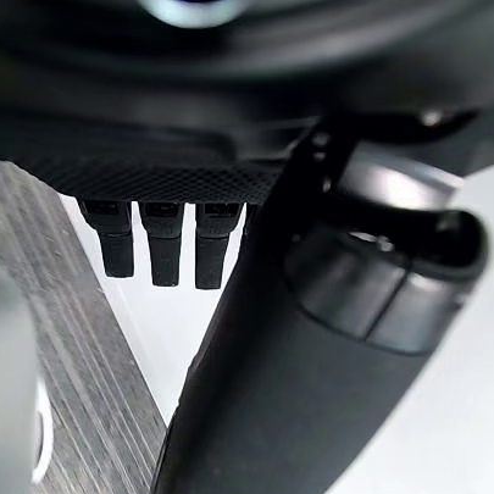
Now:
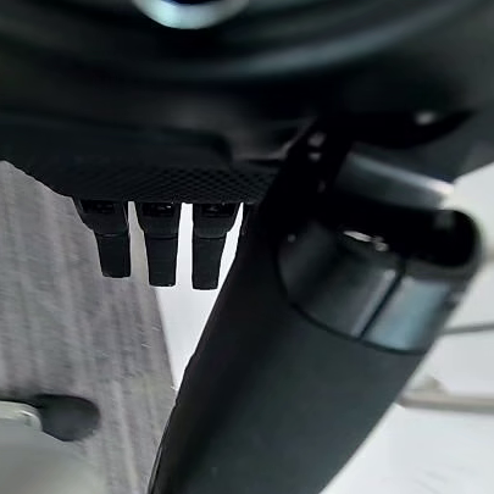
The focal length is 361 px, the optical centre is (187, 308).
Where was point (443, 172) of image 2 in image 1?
on the gripper
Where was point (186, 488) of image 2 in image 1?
on the gripper
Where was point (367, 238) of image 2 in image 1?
on the gripper
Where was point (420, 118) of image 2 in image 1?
on the gripper
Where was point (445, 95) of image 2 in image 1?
on the gripper
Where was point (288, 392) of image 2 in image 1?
on the gripper
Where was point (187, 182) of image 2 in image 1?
on the gripper
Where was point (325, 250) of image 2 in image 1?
on the gripper
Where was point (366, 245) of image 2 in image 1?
on the gripper
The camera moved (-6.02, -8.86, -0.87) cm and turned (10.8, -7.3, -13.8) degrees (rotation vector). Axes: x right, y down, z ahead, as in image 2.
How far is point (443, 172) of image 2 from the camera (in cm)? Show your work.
Same point in image 1: it moves with the camera, so can't triangulate
Depth ≈ 4.4 cm
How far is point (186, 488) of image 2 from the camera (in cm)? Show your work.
Same point in image 1: it moves with the camera, so can't triangulate
Depth ≈ 6.4 cm
